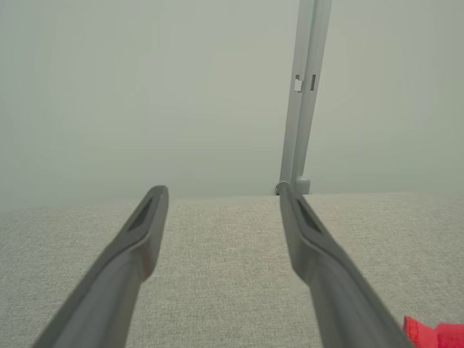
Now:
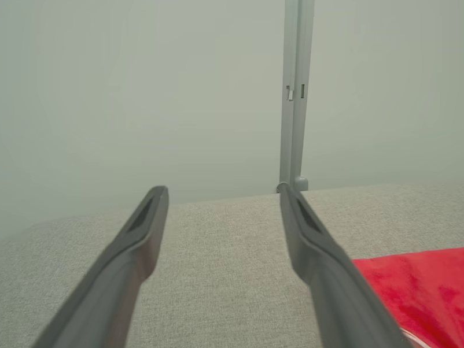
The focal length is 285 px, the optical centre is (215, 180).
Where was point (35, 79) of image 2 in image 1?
[11, 46]
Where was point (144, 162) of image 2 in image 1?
[132, 149]
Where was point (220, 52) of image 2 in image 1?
[224, 30]
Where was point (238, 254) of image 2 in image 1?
[232, 272]
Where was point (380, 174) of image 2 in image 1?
[388, 180]
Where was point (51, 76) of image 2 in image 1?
[29, 44]
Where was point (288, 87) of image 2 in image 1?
[297, 77]
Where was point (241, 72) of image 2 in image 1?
[247, 55]
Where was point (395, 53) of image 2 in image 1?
[417, 48]
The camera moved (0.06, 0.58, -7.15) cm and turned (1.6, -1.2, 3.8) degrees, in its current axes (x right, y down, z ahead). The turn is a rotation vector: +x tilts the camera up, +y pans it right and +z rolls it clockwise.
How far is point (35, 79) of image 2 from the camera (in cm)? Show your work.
In image 1: (11, 46)
Lens distortion: too large to triangulate
Depth by eye ≈ 63.9 cm
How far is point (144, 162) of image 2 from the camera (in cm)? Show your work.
In image 1: (132, 149)
Lens distortion: small
Corrected for the turn = (132, 149) rotated by (-1.6, 1.2, -3.8) degrees = (137, 163)
Shift in x = 137 - 144 = -7 px, too small to triangulate
Depth by eye ≈ 74.5 cm
